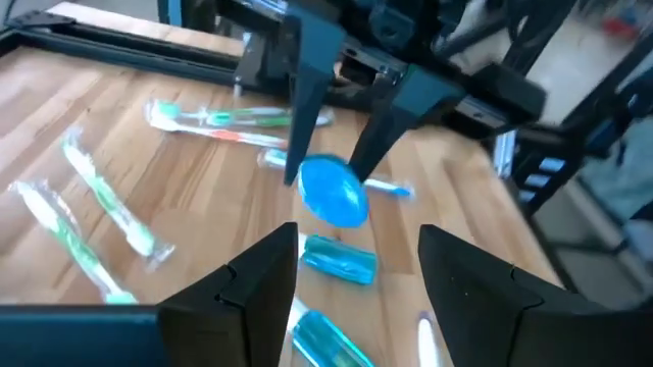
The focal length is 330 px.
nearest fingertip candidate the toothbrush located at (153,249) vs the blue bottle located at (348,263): blue bottle
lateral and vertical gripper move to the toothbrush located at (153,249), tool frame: 16.6 cm left, 9.6 cm down
